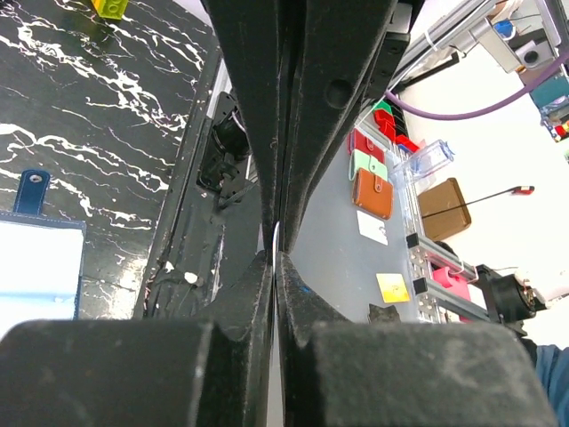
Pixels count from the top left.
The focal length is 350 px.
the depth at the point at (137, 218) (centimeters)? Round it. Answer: 40 centimeters
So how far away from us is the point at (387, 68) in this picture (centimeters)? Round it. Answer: 14 centimeters
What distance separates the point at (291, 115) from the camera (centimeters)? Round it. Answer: 11 centimeters
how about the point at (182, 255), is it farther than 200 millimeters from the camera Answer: yes
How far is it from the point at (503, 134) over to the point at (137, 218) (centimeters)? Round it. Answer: 268 centimeters
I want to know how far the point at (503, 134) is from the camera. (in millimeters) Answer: 2373 millimeters
